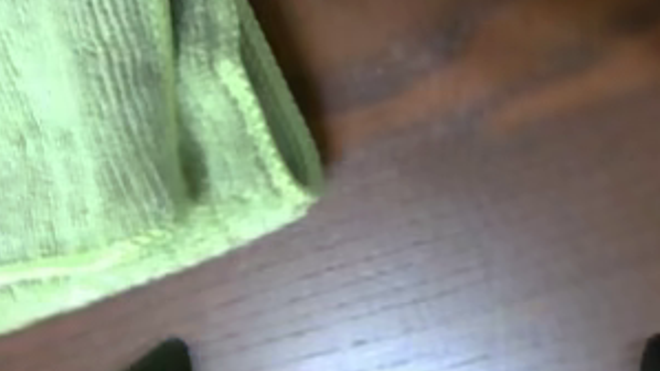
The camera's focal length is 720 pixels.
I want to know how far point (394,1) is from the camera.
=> ~5.9 in
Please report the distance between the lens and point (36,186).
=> ~6.5 in
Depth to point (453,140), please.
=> ~6.1 in
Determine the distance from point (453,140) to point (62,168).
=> ~3.3 in
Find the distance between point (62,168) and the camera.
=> ~6.3 in
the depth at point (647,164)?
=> ~5.6 in
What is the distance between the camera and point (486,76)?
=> ~5.9 in
